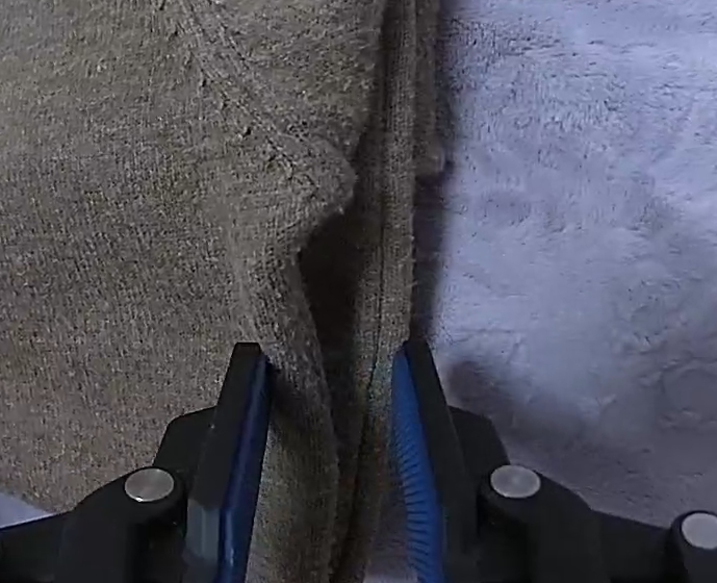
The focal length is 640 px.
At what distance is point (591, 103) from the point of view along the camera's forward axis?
142 millimetres

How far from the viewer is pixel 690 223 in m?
0.137

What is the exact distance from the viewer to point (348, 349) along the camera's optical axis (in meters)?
0.140

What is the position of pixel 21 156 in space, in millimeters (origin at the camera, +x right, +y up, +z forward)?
(-81, 31, 137)

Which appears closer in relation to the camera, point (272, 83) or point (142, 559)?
point (142, 559)

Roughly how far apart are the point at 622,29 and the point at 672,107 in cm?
2.3

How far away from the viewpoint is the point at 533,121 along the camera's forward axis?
14.6 centimetres

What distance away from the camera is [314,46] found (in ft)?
0.396

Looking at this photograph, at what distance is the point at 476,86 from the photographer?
148 mm

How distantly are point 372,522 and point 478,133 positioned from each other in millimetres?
97

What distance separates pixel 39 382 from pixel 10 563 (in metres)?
0.095

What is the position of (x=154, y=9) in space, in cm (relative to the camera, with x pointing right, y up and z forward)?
(-4.5, 6.1, 12.7)

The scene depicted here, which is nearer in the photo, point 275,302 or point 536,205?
point 275,302

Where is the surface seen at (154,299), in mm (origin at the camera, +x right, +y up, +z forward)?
(-46, -2, 141)

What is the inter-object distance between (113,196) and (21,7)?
6.1 cm

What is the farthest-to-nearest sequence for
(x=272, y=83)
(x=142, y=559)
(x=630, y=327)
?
1. (x=630, y=327)
2. (x=272, y=83)
3. (x=142, y=559)

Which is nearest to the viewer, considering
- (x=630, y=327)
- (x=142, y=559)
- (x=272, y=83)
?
(x=142, y=559)

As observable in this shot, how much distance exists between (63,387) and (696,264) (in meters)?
0.159

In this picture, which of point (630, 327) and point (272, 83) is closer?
point (272, 83)

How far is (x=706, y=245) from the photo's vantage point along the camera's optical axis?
0.447 feet

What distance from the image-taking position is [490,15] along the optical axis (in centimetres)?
14.6

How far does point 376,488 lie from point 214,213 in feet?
0.239

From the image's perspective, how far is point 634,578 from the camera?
0.070 meters
